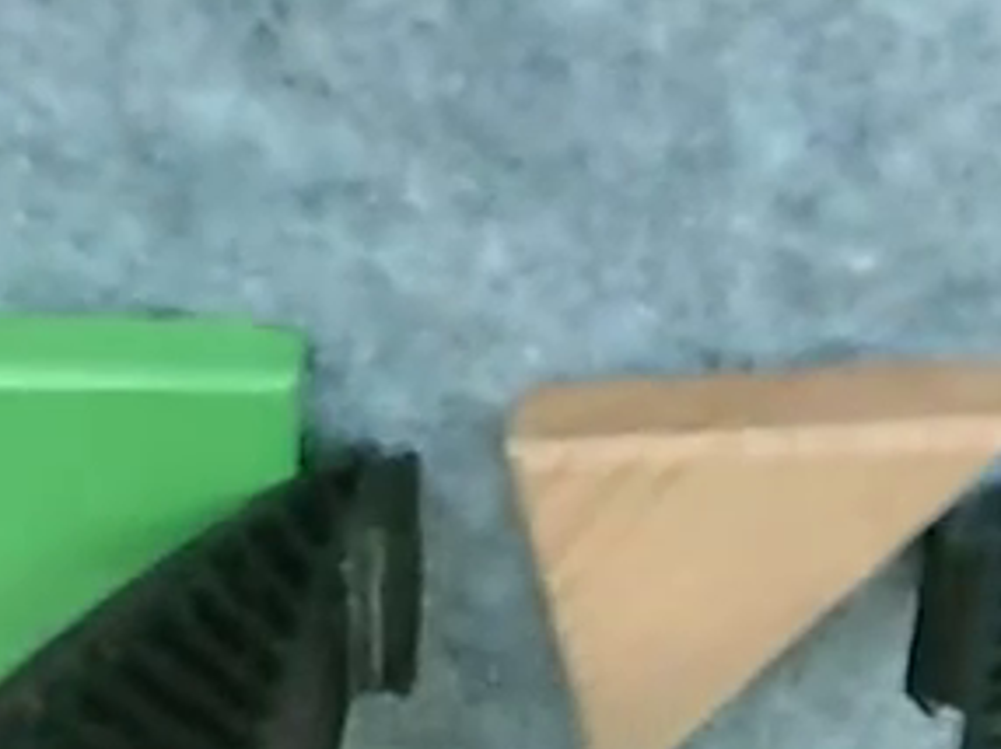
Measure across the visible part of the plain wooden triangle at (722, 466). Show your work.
Physical size ≈ 2.2 cm
Opposite edges: (642, 375), (841, 601)
Size in the image = √((841 - 642)² + (601 - 375)²) = 301 px
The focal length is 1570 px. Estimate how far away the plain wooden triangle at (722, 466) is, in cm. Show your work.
Distance from the camera = focal length · physical size / size in the image = 1570 · 2.2 / 301 = 11.5 cm
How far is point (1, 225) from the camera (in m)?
0.11
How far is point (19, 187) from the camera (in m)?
0.11
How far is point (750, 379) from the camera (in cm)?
11.0
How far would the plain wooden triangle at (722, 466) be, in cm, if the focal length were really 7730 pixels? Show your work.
Distance from the camera = focal length · physical size / size in the image = 7730 · 2.2 / 301 = 56.5 cm
